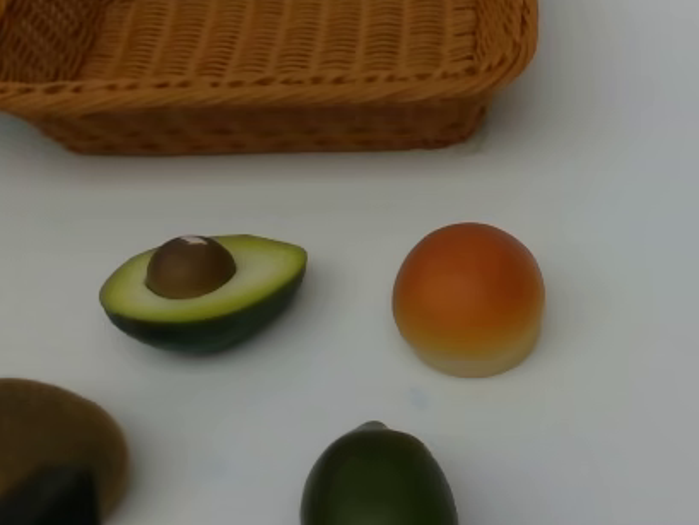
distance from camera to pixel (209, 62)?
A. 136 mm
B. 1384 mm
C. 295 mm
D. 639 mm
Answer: D
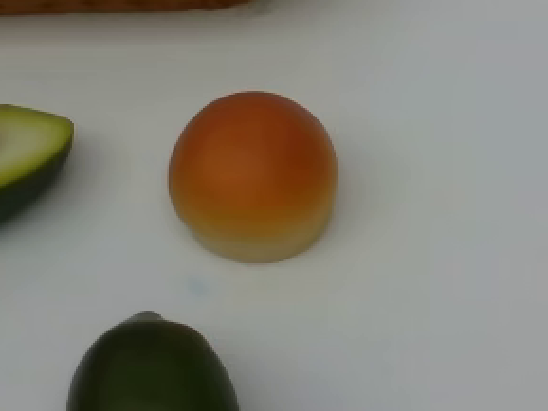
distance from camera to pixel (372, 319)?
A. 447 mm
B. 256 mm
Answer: A
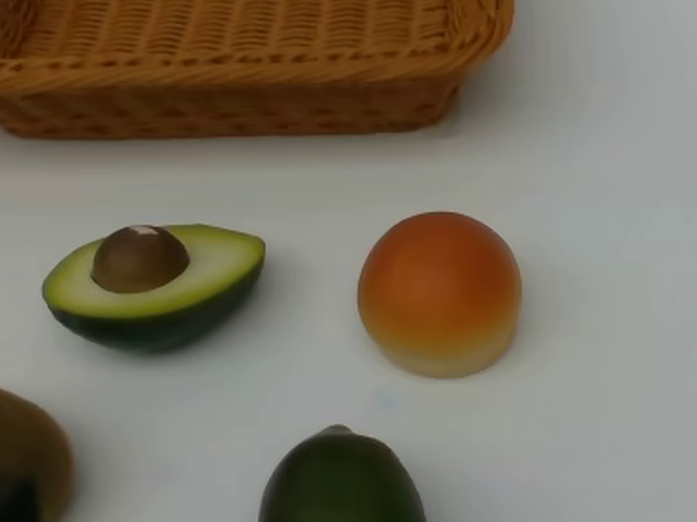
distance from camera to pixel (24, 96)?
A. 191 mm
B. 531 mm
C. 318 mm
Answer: B
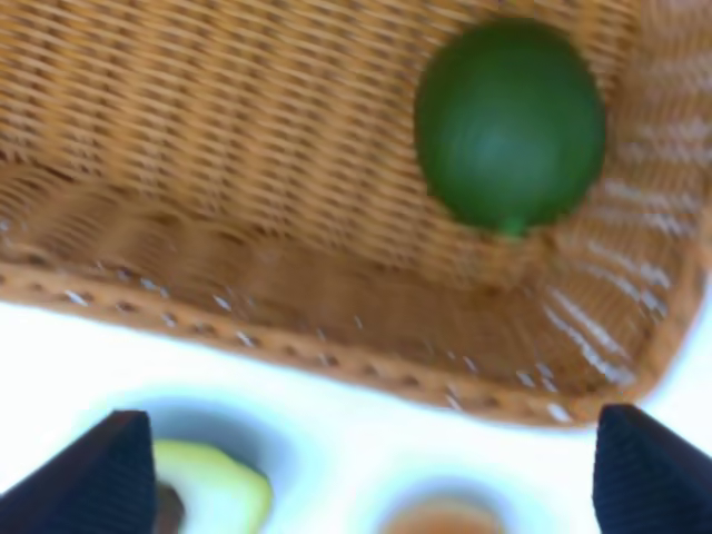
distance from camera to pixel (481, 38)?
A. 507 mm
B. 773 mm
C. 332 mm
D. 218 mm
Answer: D
